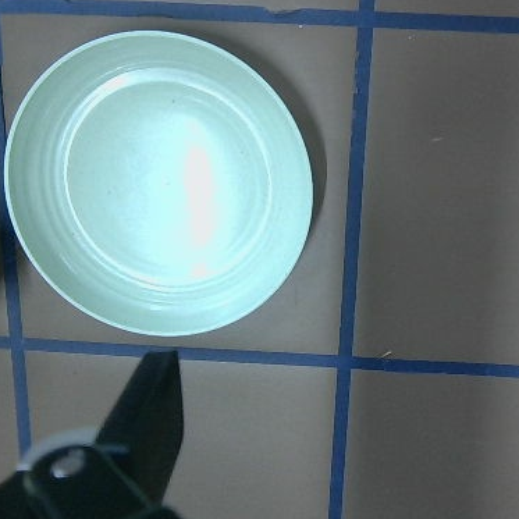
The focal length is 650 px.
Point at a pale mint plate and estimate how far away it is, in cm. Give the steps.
Pixel: (160, 192)
Edges: (4, 182), (310, 182)
Apparent span = 310 - 4 = 306 px
Actual span ≈ 19.3 cm
Depth = focal length · actual span / apparent span = 650 · 19.3 / 306 = 41.0 cm
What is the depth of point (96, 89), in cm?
40.8
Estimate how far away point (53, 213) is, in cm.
42.7
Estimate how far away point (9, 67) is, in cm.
41.9
